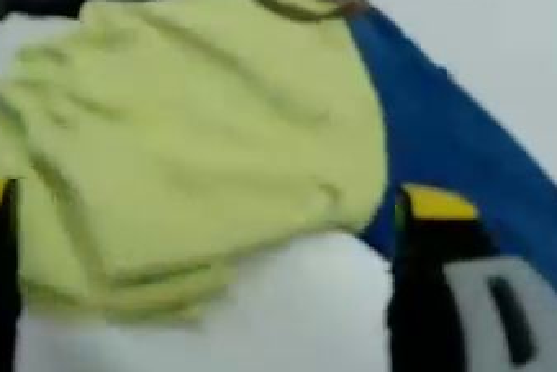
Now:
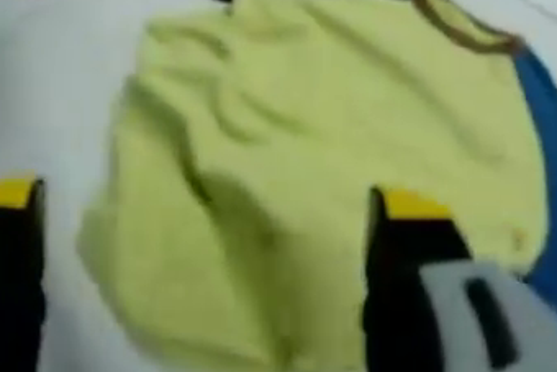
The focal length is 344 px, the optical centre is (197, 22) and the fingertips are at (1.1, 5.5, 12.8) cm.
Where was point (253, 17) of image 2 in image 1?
[93, 30]
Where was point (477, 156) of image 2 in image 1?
[295, 120]
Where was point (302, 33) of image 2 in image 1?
[132, 37]
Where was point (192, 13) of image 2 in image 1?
[55, 36]
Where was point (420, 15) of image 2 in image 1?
out of view
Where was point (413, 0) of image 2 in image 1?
out of view
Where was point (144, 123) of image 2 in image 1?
[17, 139]
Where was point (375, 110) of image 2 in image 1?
[197, 94]
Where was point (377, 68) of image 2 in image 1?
[200, 55]
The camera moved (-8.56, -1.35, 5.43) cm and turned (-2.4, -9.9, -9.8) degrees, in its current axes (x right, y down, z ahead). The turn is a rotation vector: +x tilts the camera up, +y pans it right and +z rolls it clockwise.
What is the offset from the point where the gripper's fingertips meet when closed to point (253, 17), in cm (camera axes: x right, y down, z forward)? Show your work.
Match in image 1: (93, 30)
Lens distortion: small
Without the rotation = (93, 30) rotated by (2.4, 9.9, 9.8) degrees = (156, 3)
Shift in x = 156 − 253 = -97 px
Pixels from centre = 156 − 197 = -41 px
Depth = (focal length × move right − pixels from centre × move ahead) / shift = (344 × (-8.56) − (-41) × 5.43) / (-97) = (-2944.64 − (-222.63)) / (-97) = -2722.01 / (-97) = 28.1 cm
Right of the camera = (x − centre x) × depth / focal length = (253 − 197) × 28.1 / 344 = 4.6 cm
Down from the camera = (y − centre y) × depth / focal length = (17 − 22) × 28.1 / 344 = -0.4 cm
From the fingertips = (right, down, depth) − fingertips = (4.6, -0.4, 28.1) − (1.1, 5.5, 12.8) = (3.5, -5.9, 15.3) cm
Is that point where the fingertips would close? no
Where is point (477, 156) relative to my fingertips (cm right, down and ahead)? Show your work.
Match in image 1: (295, 120)
Lens distortion: too large to triangulate
Depth ≈ 14.4 cm
Right of the camera ≈ 16.9 cm
Down from the camera ≈ 8.1 cm
From the fingertips = (right, down, depth) − fingertips = (16.9, 8.1, 14.4) − (1.1, 5.5, 12.8) = (15.8, 2.6, 1.6) cm
Is that point where the fingertips would close? no
